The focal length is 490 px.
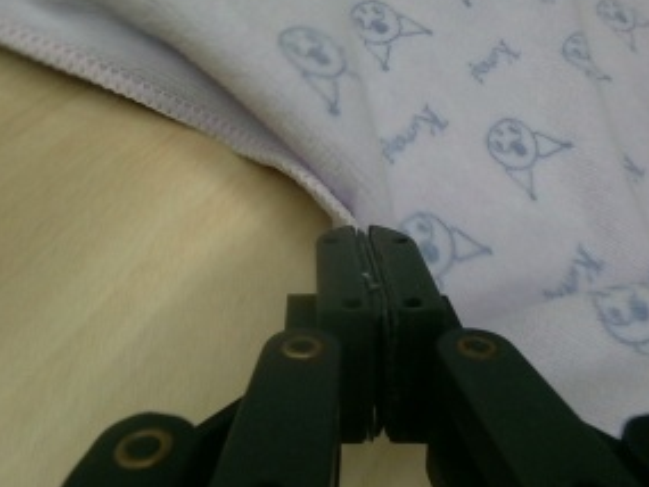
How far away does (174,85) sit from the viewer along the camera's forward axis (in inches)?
4.38

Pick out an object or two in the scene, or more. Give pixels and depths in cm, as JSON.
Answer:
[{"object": "cloth", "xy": [538, 110], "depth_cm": 16.8}]

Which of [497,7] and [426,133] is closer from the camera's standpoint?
[426,133]

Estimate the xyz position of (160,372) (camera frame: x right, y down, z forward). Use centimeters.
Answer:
(-3.5, 2.7, 10.5)

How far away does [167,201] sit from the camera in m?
0.12

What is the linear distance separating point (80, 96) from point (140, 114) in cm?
1.4

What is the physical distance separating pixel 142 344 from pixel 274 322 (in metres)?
0.03

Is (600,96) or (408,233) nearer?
(408,233)

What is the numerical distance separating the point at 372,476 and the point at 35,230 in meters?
0.09

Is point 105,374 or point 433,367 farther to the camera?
point 105,374

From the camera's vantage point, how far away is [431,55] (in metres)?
0.17

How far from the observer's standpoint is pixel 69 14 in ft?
0.36

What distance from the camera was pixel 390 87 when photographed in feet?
0.49

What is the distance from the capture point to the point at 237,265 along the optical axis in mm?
106

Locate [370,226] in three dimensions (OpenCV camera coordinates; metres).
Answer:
(0.009, -0.004, 0.102)

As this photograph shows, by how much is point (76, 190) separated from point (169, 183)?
0.071 ft

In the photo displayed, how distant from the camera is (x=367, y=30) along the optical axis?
16.1 centimetres

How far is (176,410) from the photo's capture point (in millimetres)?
102
